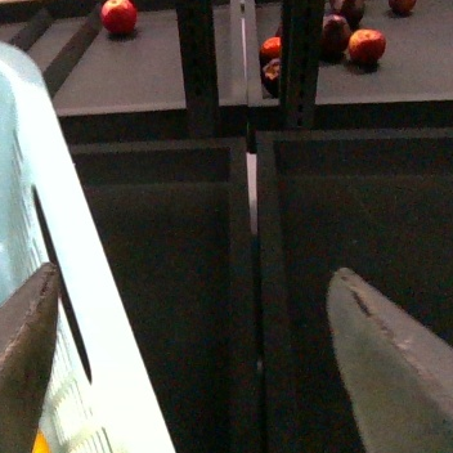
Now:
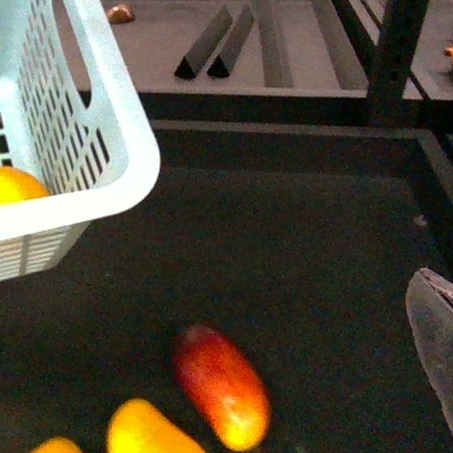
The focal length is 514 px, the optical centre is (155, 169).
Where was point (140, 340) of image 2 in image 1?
out of view
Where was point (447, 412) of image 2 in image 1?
on the gripper
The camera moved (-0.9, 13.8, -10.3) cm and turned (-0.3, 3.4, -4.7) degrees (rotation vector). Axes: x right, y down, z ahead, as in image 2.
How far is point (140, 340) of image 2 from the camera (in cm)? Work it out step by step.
In image 1: out of view, so can't triangulate
Estimated depth ≈ 53.2 cm
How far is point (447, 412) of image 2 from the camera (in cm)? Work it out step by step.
In image 1: it moves with the camera, so can't triangulate
Estimated depth ≈ 8.9 cm
